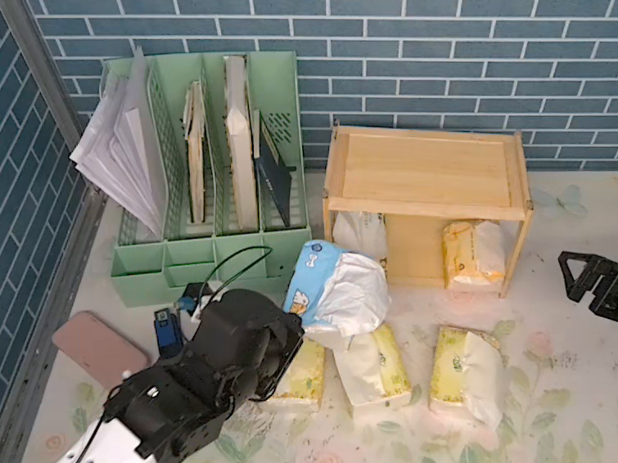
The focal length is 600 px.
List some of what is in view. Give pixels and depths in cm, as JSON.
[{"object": "dark blue thin book", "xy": [276, 178], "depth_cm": 104.4}, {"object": "thin brown-edged book", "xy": [196, 107], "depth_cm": 103.1}, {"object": "white paper sheet stack", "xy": [124, 147], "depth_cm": 90.3}]
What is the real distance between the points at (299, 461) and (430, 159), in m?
0.496
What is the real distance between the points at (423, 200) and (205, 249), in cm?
38.2
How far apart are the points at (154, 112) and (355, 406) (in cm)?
58.0
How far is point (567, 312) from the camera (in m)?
1.029
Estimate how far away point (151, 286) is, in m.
1.001
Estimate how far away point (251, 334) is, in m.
0.558
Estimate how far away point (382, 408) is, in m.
0.900
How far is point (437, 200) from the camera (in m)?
0.912
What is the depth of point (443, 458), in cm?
87.4
